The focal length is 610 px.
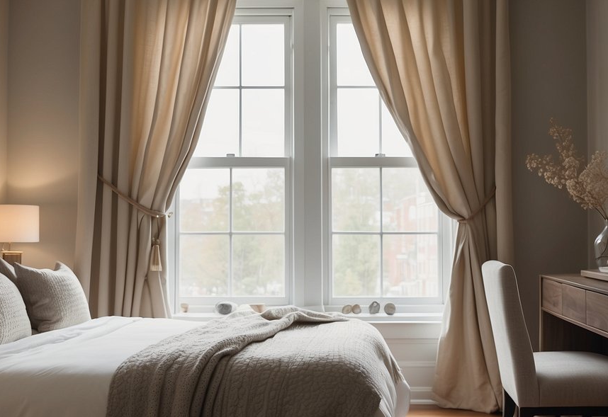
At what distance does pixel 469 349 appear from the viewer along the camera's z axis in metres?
3.74

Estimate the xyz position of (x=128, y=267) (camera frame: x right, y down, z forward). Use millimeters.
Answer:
(-1103, 374, 3744)

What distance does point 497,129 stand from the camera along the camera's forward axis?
3.83m

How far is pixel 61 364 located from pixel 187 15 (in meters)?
2.58

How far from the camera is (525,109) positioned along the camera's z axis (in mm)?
4012

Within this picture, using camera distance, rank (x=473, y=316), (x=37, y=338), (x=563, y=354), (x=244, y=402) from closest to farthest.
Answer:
(x=244, y=402) < (x=37, y=338) < (x=563, y=354) < (x=473, y=316)

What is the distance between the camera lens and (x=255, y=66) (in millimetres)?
4134

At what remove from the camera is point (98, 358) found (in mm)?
2045

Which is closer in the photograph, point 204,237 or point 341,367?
point 341,367

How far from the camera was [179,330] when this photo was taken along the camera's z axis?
2.72m

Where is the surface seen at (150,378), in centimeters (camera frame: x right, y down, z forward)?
(-48, 54, 187)

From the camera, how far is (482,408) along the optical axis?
370 centimetres

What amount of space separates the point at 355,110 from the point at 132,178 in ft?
5.09

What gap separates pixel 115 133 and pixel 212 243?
959 millimetres

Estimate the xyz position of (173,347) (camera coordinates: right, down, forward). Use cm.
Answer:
(-46, 49, 212)

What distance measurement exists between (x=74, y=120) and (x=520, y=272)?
3.07 metres

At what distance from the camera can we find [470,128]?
3830 mm

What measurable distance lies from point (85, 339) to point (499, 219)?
8.32 ft

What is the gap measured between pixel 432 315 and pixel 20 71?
3.17 metres

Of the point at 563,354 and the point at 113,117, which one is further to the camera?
the point at 113,117

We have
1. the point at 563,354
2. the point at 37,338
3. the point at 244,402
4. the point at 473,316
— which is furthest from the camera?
the point at 473,316

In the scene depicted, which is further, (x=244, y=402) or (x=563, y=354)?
(x=563, y=354)

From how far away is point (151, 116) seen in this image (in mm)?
3807
